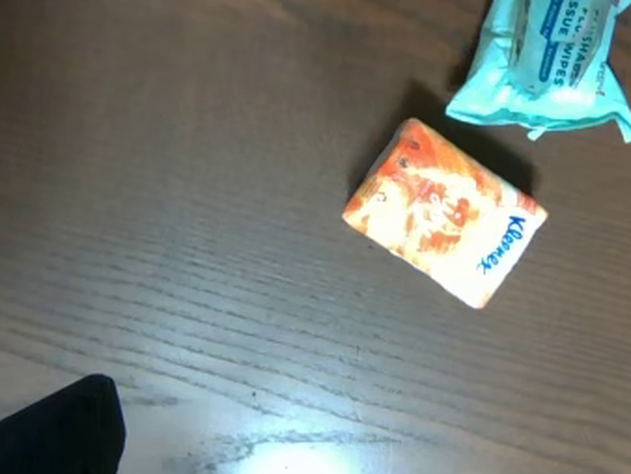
<question>Looking at the image, is the small orange box at pixel 435,208 situated on the gripper's left or right?</question>
<answer>right</answer>
<question>Is the gripper going to be short of the small orange box at pixel 435,208 even after moving 6.7cm in the direction it points? (Y/N)</question>
<answer>Y.</answer>
